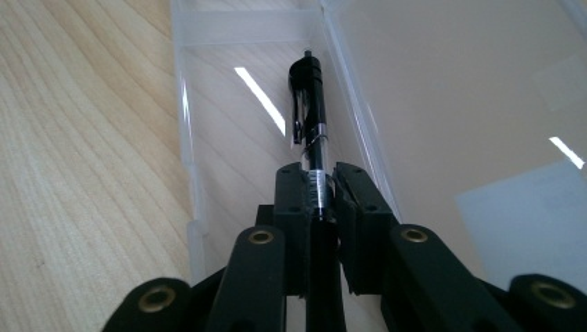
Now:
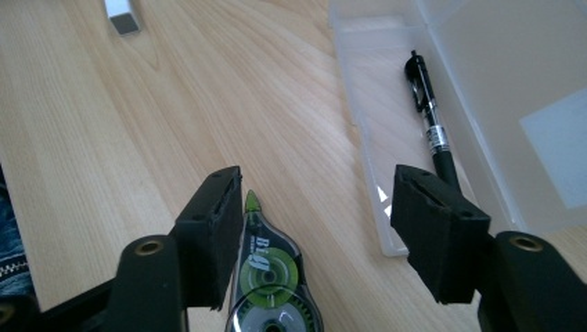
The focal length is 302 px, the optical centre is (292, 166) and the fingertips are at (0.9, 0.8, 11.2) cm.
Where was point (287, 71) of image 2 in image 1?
[94, 65]
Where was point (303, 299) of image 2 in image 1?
out of view
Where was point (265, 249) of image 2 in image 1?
out of view
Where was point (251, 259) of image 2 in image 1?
out of view
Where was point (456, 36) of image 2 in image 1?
[368, 30]
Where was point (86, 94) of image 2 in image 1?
out of view
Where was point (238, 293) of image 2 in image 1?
out of view
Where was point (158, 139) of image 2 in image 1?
out of view
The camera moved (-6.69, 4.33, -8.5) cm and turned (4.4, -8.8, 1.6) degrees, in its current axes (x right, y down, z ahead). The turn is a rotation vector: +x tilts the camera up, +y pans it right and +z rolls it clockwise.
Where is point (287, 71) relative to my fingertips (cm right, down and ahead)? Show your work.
In image 1: (94, 65)
Lens distortion: small
Corrected for the turn = (94, 65) rotated by (-4.4, 8.8, -1.6) degrees = (156, 102)
Disparity in x = 156 − 287 = -131 px
Pixels from centre = 156 − 292 = -136 px
Depth = (focal length × move right − pixels from centre × move ahead) / disparity = (302 × (-6.69) − (-136) × (-8.5)) / (-131) = (-2020.38 − 1156) / (-131) = -3176.38 / (-131) = 24.2 cm
Right of the camera = (x − centre x) × depth / focal length = (287 − 292) × 24.2 / 302 = -0.4 cm
Down from the camera = (y − centre y) × depth / focal length = (71 − 166) × 24.2 / 302 = -7.6 cm
Offset = (right, down, depth) − fingertips = (-0.4, -7.6, 24.2) − (0.9, 0.8, 11.2) = (-1.3, -8.4, 13.0) cm
Would the fingertips close on that exact spot? no
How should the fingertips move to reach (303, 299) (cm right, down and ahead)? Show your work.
In image 1: out of view, so can't triangulate
Estimated depth ≈ 15.4 cm
Right of the camera = (x − centre x) × depth / focal length = (303 − 292) × 15.4 / 302 = 0.6 cm
Down from the camera = (y − centre y) × depth / focal length = (299 − 166) × 15.4 / 302 = 6.8 cm
Offset = (right, down, depth) − fingertips = (0.6, 6.8, 15.4) − (0.9, 0.8, 11.2) = (-0.3, 6.0, 4.2) cm
Would the fingertips close on that exact spot? no
